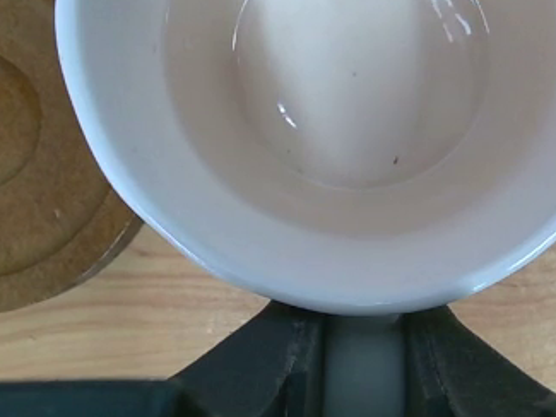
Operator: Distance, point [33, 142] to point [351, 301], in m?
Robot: 0.133
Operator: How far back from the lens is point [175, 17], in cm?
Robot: 11.8
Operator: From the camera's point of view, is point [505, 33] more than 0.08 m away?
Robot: yes
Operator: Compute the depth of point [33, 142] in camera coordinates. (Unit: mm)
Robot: 201
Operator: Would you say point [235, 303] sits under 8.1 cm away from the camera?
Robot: no
